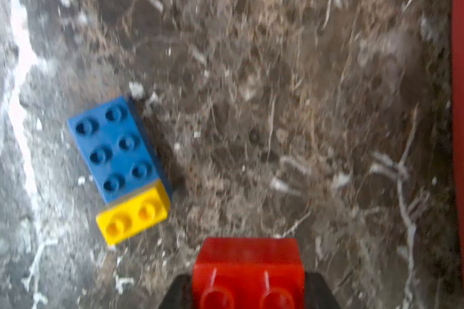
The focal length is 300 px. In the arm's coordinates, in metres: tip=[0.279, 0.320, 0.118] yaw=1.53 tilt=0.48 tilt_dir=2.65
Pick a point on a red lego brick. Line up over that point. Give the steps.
Red lego brick: pixel (248, 272)
Going straight down, the gripper lands at: (250, 290)
Error right in the image ≈ -0.002 m
Error up in the image ≈ 0.011 m
Image right, in the arm's axes = (cos(yaw), sin(yaw)) = (cos(1.53), sin(1.53)) = (0.041, 0.999)
Image up, in the arm's axes = (-sin(yaw), cos(yaw)) = (-0.999, 0.041)
Move = error right × image right + error up × image up = -0.002 × (0.041, 0.999) + 0.011 × (-0.999, 0.041) = (-0.011, -0.002) m
Target = tip + move = (0.279, 0.320) + (-0.011, -0.002) = (0.268, 0.318) m
Length of the move = √((-0.011)² + (-0.002)²) = 0.011 m
Lined up before the move (within 0.02 m)? 0.011 < 0.02, so yes
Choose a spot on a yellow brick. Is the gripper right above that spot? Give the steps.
Yellow brick: pixel (144, 208)
Going straight down, the gripper lands at: (250, 290)
Error right in the image ≈ -0.040 m
Error up in the image ≈ 0.006 m
Image right, in the arm's axes = (cos(yaw), sin(yaw)) = (cos(1.53), sin(1.53)) = (0.041, 0.999)
Image up, in the arm's axes = (-sin(yaw), cos(yaw)) = (-0.999, 0.041)
Move = error right × image right + error up × image up = -0.040 × (0.041, 0.999) + 0.006 × (-0.999, 0.041) = (-0.008, -0.040) m
Target = tip + move = (0.279, 0.320) + (-0.008, -0.040) = (0.271, 0.280) m
Length of the move = √((-0.008)² + (-0.040)²) = 0.041 m
Lined up (within 0.02 m)? 0.041 ≥ 0.02, so no
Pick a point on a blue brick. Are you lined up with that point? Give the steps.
Blue brick: pixel (108, 132)
Going straight down, the gripper lands at: (250, 290)
Error right in the image ≈ -0.061 m
Error up in the image ≈ 0.041 m
Image right, in the arm's axes = (cos(yaw), sin(yaw)) = (cos(1.53), sin(1.53)) = (0.041, 0.999)
Image up, in the arm's axes = (-sin(yaw), cos(yaw)) = (-0.999, 0.041)
Move = error right × image right + error up × image up = -0.061 × (0.041, 0.999) + 0.041 × (-0.999, 0.041) = (-0.043, -0.059) m
Target = tip + move = (0.279, 0.320) + (-0.043, -0.059) = (0.236, 0.261) m
Length of the move = √((-0.043)² + (-0.059)²) = 0.073 m
Lined up (within 0.02 m)? 0.073 ≥ 0.02, so no
